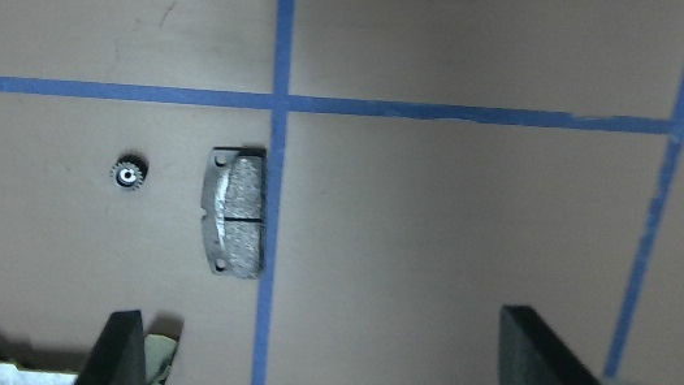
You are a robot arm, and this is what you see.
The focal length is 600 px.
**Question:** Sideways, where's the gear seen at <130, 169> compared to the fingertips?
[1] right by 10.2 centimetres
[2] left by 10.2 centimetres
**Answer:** 2

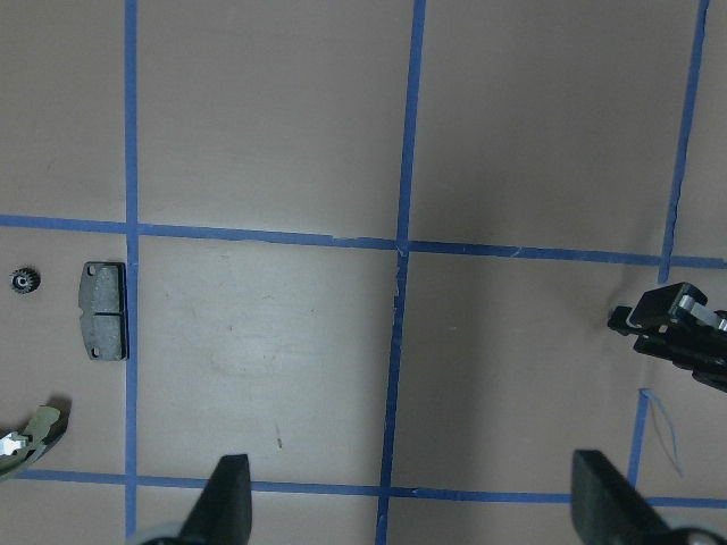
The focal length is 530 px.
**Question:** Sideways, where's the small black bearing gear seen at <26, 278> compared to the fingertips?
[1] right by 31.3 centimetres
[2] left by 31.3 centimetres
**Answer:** 2

